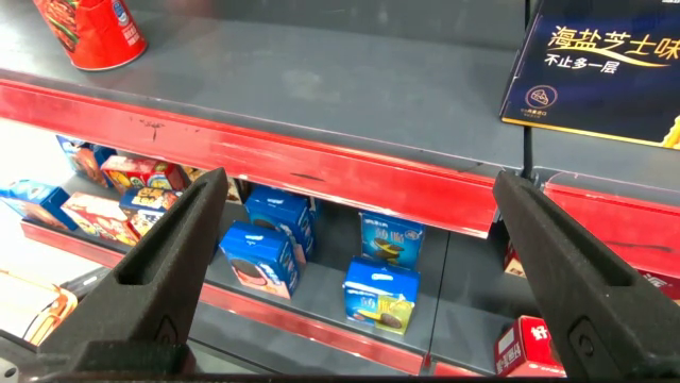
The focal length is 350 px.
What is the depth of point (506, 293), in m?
0.593
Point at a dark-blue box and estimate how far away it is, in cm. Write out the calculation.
Pixel: (380, 285)
Opposite edges: (343, 285), (415, 304)
Size in the image = √((415 - 343)² + (304 - 285)²) = 74 px
True size ≈ 10.4 cm
Distance from the camera = focal length × true size / size in the image = 350 × 10.4 / 74 = 49.2 cm
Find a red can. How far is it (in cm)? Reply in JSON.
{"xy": [92, 26], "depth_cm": 29.3}
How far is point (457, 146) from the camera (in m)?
0.245
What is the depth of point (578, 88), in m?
0.234
